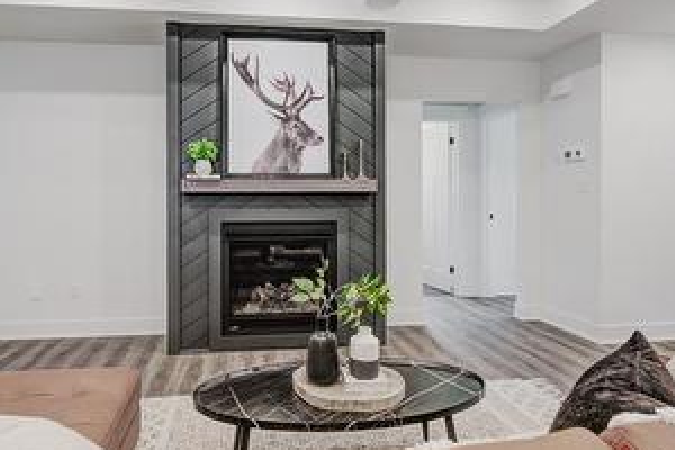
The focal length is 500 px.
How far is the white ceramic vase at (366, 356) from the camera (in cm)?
191.2
